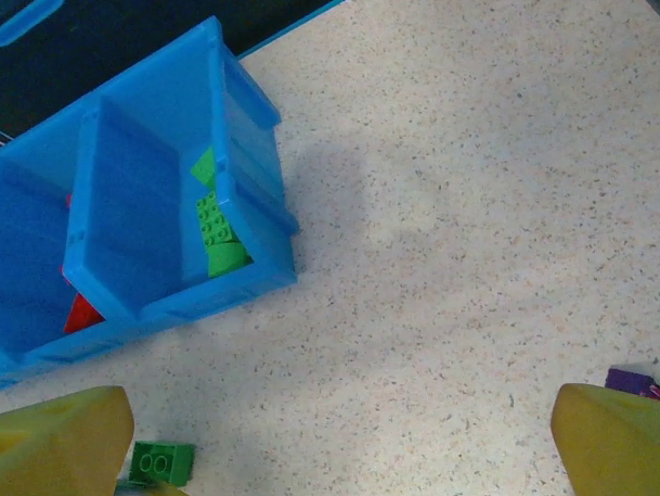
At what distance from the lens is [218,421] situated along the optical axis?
36.0 cm

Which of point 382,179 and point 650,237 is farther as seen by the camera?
point 382,179

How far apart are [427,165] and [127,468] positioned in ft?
1.239

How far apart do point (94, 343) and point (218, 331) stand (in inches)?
4.56

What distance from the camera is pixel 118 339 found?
39.2cm

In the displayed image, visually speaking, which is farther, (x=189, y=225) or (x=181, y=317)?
(x=189, y=225)

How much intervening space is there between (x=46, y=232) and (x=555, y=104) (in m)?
0.535

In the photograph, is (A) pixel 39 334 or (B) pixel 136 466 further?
(A) pixel 39 334

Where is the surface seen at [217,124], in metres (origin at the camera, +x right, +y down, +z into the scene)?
(-0.086, -0.095, 0.325)

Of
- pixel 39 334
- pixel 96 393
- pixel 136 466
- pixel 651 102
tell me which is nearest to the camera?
pixel 96 393

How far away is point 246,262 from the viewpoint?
1.255 feet

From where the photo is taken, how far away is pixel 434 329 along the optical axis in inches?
12.25

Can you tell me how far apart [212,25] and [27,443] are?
0.388 meters

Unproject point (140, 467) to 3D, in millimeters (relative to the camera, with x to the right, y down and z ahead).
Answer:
(-159, 183, 353)

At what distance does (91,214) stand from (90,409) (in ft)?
1.081

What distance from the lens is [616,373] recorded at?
0.250 m

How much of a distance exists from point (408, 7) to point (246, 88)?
19.3 cm

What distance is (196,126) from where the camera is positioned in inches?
18.50

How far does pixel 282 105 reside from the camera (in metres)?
0.467

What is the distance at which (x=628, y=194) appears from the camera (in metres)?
0.287

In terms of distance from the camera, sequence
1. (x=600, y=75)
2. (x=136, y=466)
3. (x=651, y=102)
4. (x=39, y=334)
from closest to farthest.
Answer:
(x=651, y=102)
(x=600, y=75)
(x=136, y=466)
(x=39, y=334)

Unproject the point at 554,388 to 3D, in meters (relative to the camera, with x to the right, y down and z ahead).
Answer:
(0.143, 0.089, 0.266)

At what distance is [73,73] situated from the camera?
536mm
